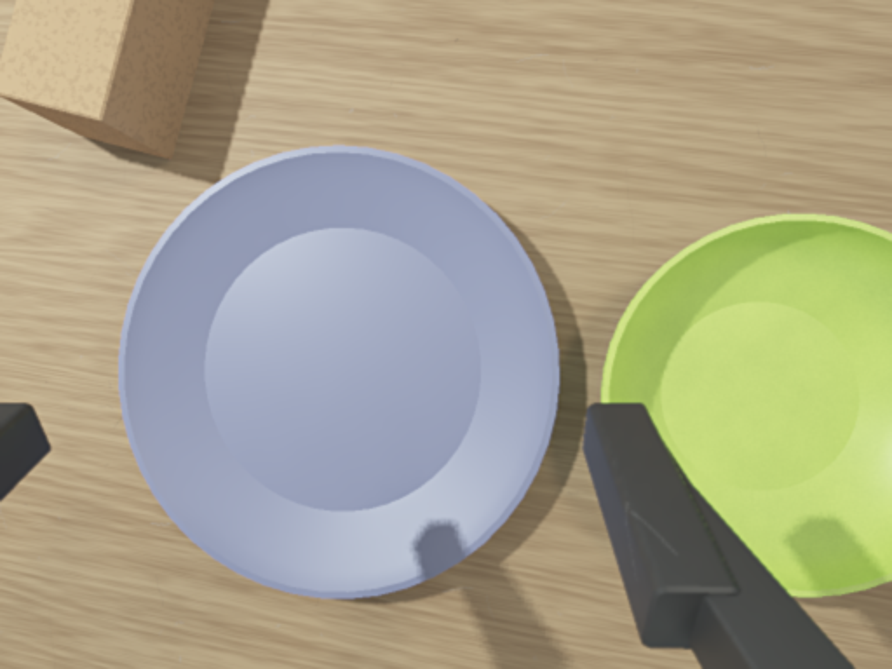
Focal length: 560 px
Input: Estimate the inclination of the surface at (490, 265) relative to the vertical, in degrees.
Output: 65 degrees.
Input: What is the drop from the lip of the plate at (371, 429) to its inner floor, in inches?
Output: 0.5in.
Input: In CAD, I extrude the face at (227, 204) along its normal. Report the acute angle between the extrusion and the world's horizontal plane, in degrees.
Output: 62 degrees.
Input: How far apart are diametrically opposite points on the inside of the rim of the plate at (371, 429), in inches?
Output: 6.6in.
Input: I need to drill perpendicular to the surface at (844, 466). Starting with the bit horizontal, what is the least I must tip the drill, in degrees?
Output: 63 degrees.
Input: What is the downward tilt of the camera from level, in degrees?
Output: 84 degrees.
